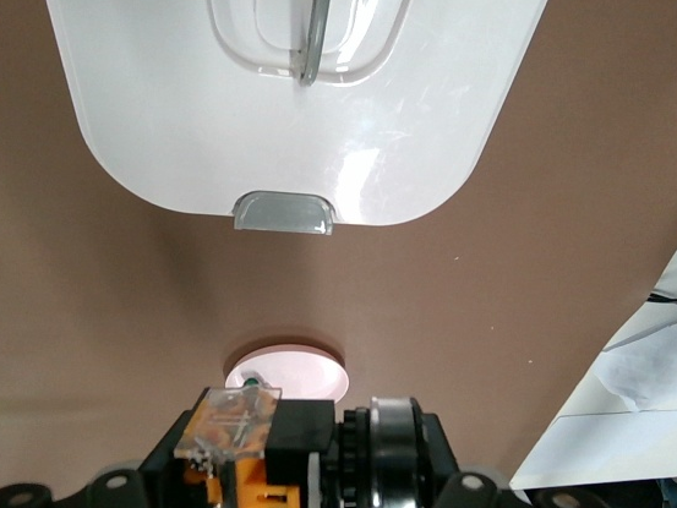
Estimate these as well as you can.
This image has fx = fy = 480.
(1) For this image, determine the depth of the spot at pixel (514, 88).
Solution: 0.430 m
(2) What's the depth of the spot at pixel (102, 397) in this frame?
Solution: 0.707 m
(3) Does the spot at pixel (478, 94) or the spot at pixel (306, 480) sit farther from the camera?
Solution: the spot at pixel (478, 94)
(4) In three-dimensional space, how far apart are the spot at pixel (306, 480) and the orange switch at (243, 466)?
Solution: 0.016 m
